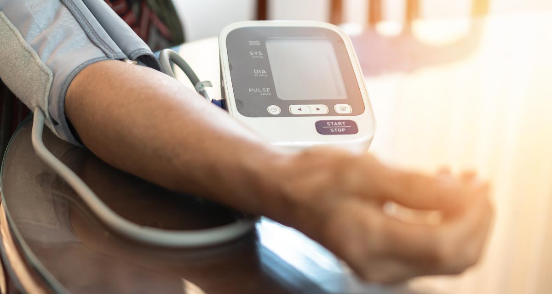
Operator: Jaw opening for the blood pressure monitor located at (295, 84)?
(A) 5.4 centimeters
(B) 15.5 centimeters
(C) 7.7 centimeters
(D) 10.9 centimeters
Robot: D
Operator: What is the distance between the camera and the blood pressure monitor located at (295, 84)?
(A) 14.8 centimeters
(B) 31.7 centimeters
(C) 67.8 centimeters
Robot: C
